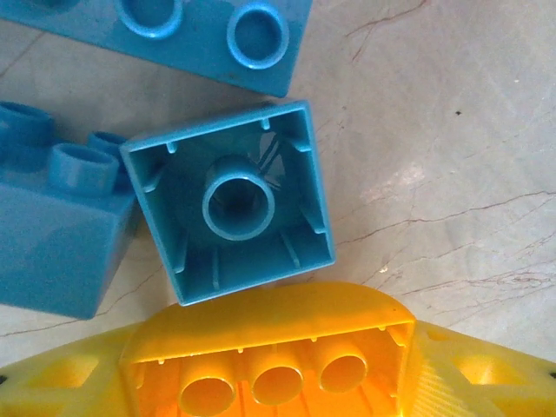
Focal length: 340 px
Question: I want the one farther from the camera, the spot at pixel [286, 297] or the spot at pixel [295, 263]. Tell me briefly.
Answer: The more distant is the spot at pixel [286, 297].

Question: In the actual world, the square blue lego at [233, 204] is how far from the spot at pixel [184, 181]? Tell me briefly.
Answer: It comes to 0.5 inches.

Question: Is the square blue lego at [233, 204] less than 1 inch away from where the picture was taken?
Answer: No.

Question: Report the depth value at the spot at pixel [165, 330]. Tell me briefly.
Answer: The depth is 3.0 inches.

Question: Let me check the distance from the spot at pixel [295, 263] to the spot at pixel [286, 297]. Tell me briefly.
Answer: Best guess: 0.9 inches.

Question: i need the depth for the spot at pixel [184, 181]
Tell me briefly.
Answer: 3.0 inches.

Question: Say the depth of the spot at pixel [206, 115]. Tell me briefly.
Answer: I'd say 3.0 inches.

